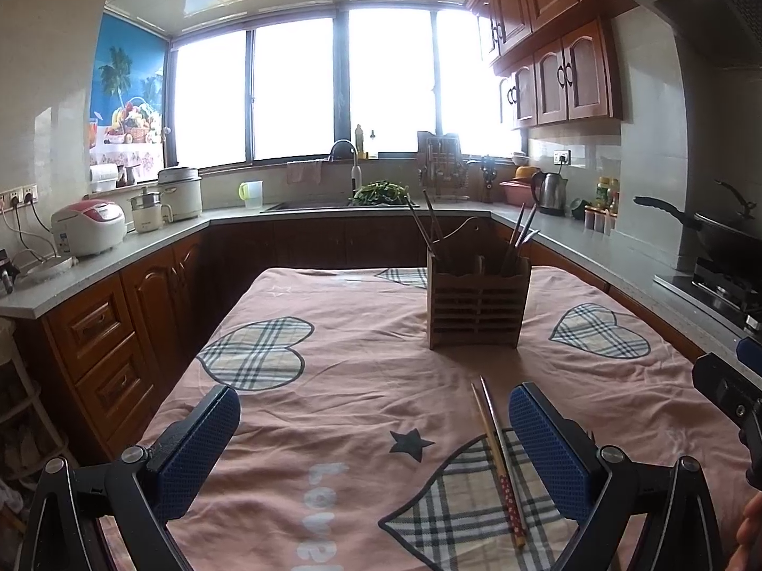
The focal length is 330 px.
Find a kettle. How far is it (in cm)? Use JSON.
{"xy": [548, 185], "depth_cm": 145.8}
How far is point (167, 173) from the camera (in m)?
1.444
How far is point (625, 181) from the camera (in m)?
0.848
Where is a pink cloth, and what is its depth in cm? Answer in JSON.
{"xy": [281, 536], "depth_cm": 19.7}
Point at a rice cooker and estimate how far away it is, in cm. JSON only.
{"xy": [92, 226], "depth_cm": 86.4}
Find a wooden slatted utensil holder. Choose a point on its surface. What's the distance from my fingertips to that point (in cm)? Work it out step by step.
Where the fingertips would meet: pixel (370, 376), depth ~ 13.1 cm
Wooden slatted utensil holder: pixel (477, 305), depth ~ 44.5 cm
Ahead = object depth - fingertip depth = 44.5 - 13.1 = 31.4 cm
Right of the fingertips ~ 14.9 cm
Down from the fingertips ~ -1.4 cm
Straight-line distance = sqrt(ahead**2 + right**2 + down**2) = sqrt(31.4**2 + 14.9**2 + (-1.4)**2) = 34.8 cm
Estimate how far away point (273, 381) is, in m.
0.390
